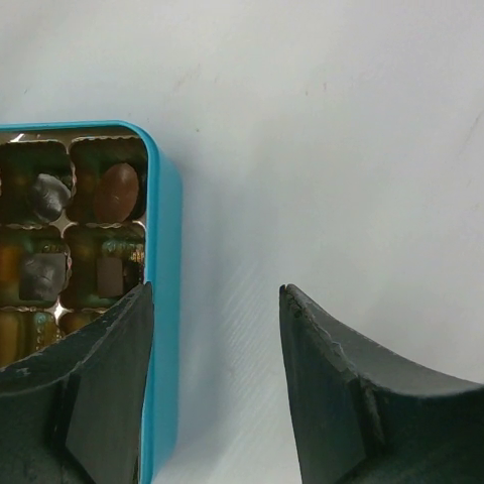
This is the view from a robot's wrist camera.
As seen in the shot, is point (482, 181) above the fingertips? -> Yes
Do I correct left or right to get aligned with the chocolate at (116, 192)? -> Left
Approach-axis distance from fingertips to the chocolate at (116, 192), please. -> ~90 millimeters
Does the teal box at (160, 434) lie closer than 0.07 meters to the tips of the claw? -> No
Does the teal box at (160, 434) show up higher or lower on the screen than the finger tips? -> Lower
